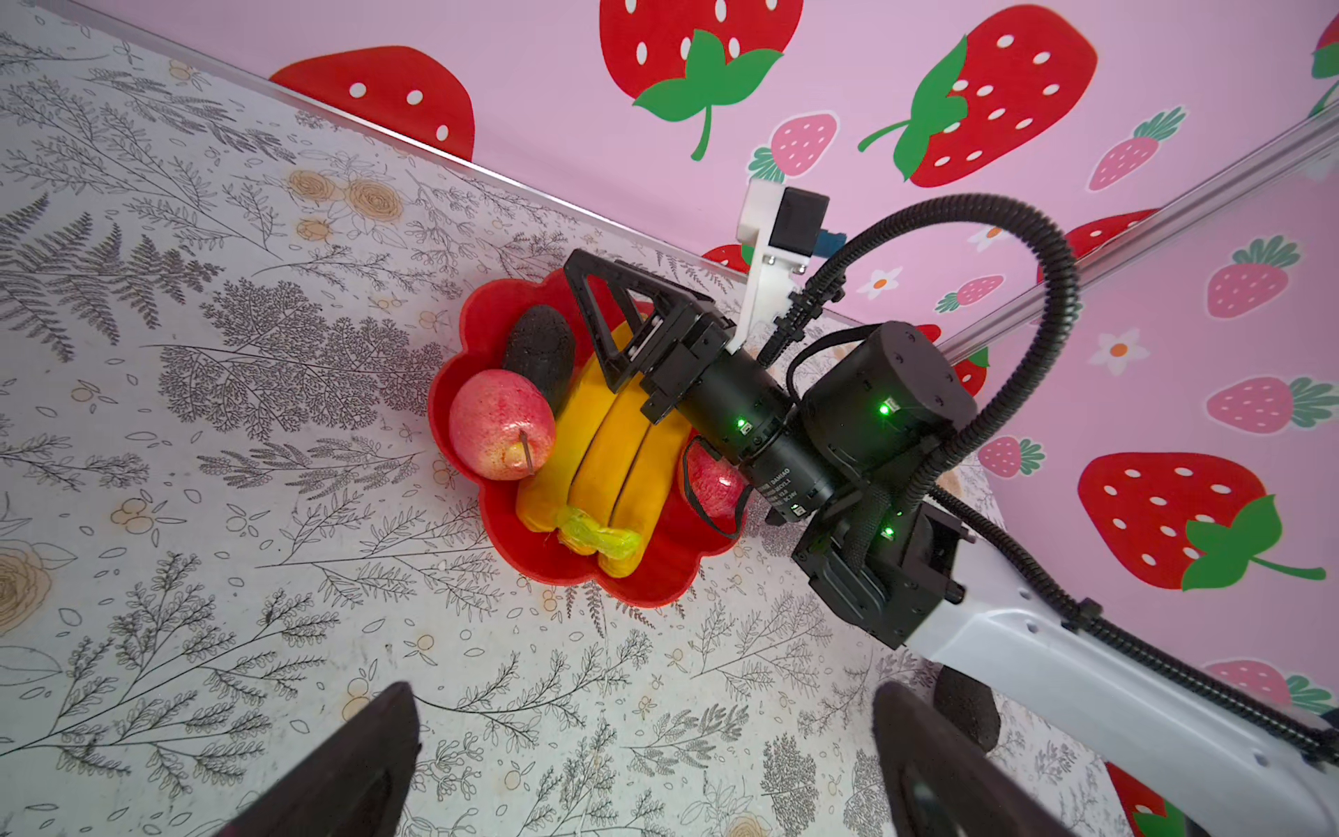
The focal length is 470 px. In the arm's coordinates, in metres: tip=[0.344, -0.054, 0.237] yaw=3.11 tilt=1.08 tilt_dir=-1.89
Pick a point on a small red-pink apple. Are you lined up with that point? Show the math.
Small red-pink apple: pixel (499, 408)
Spot straight below the gripper: (455, 729)
Error right in the picture ≈ -0.019 m, after correcting for the viewing angle (in raw pixels, the point is right of the landing spot)
Error up in the picture ≈ 0.148 m
Picture right, in the arm's axes = (cos(yaw), sin(yaw)) = (cos(3.11), sin(3.11)) = (-1.000, 0.032)
Picture up, in the arm's axes = (-sin(yaw), cos(yaw)) = (-0.032, -1.000)
Move = error right × picture right + error up × picture up = -0.019 × (-1.000, 0.032) + 0.148 × (-0.032, -1.000) = (0.014, -0.149) m
Goal = tip + move = (0.344, -0.054) + (0.014, -0.149) = (0.358, -0.203) m
Distance to move = √(0.014² + (-0.149)²) = 0.150 m
Lined up (within 0.02 m)? 0.150 ≥ 0.02, so no
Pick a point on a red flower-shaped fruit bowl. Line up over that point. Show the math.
Red flower-shaped fruit bowl: pixel (685, 538)
Spot straight below the gripper: (455, 729)
Error right in the picture ≈ 0.138 m
Error up in the picture ≈ 0.116 m
Picture right, in the arm's axes = (cos(yaw), sin(yaw)) = (cos(3.11), sin(3.11)) = (-1.000, 0.032)
Picture up, in the arm's axes = (-sin(yaw), cos(yaw)) = (-0.032, -1.000)
Move = error right × picture right + error up × picture up = 0.138 × (-1.000, 0.032) + 0.116 × (-0.032, -1.000) = (-0.142, -0.112) m
Goal = tip + move = (0.344, -0.054) + (-0.142, -0.112) = (0.202, -0.166) m
Distance to move = √((-0.142)² + (-0.112)²) = 0.181 m
Already lined up (within 0.02 m)? 0.181 ≥ 0.02, so no
